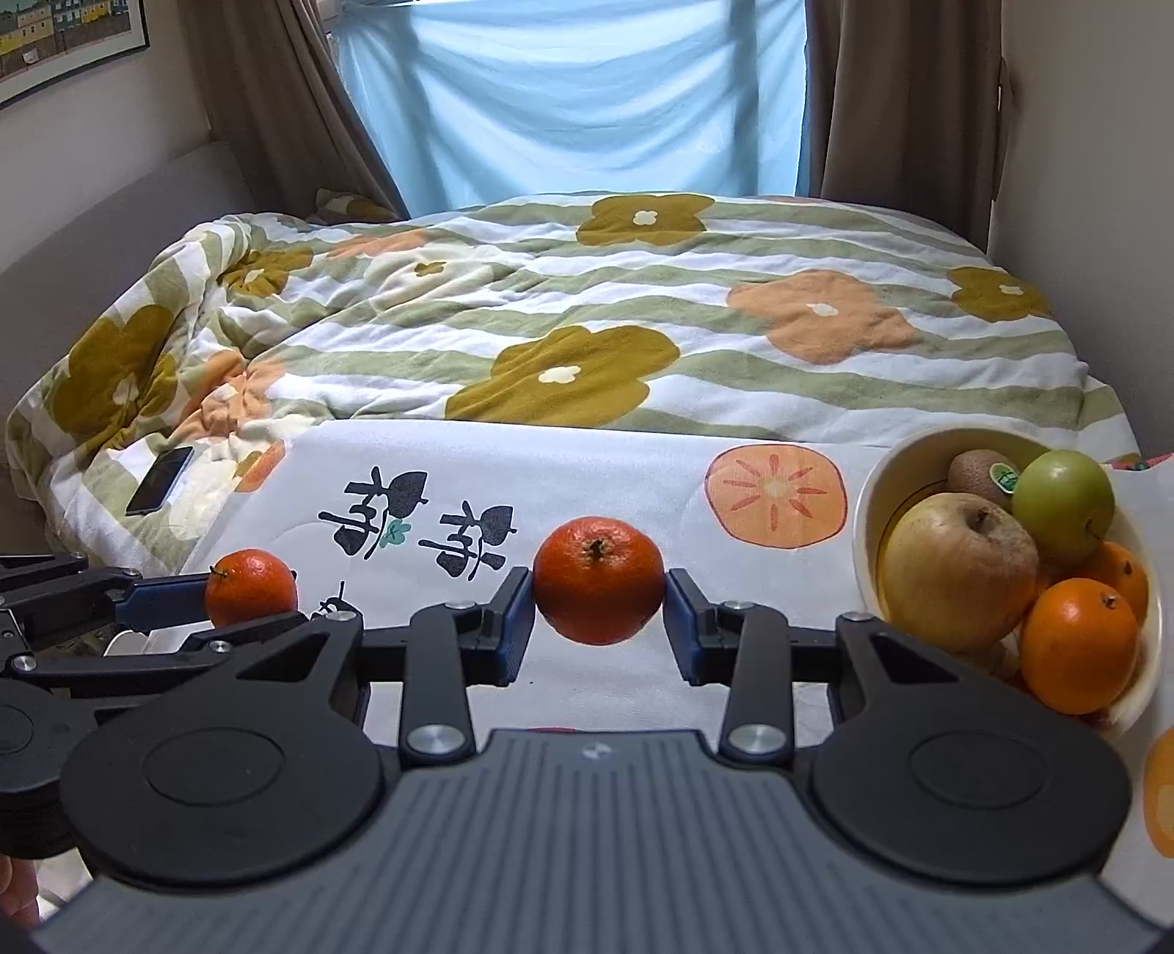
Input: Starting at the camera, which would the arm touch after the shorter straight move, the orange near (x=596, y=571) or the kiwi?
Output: the orange
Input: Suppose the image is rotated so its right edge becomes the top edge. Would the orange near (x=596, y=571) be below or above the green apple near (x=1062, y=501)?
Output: below
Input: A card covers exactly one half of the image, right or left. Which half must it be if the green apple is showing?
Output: left
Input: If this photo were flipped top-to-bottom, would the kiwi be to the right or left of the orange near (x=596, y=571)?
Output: right
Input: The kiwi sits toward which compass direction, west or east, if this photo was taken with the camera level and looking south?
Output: west
